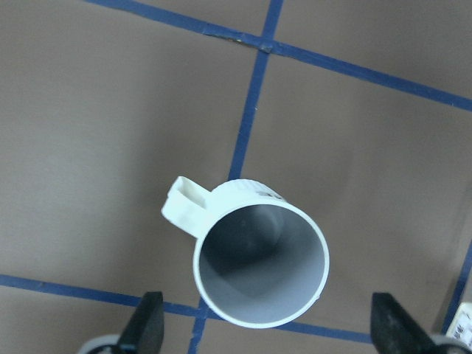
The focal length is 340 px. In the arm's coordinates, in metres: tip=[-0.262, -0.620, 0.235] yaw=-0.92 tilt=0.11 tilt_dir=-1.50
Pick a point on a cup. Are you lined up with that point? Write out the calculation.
Cup: pixel (261, 256)
Where the gripper would land: (235, 212)
Error right in the image ≈ 0.023 m
Error up in the image ≈ -0.041 m
Image right, in the arm's axes = (cos(yaw), sin(yaw)) = (cos(-0.92), sin(-0.92)) = (0.606, -0.796)
Image up, in the arm's axes = (-sin(yaw), cos(yaw)) = (0.796, 0.606)
Move = error right * image right + error up * image up = 0.023 * (0.606, -0.796) + (-0.041) * (0.796, 0.606) = (-0.019, -0.043) m
Target = tip + move = (-0.262, -0.620) + (-0.019, -0.043) = (-0.281, -0.663) m
Distance to move = sqrt((-0.019)^2 + (-0.043)^2) = 0.047 m
Lined up (within 0.02 m)? 0.047 >= 0.02, so no
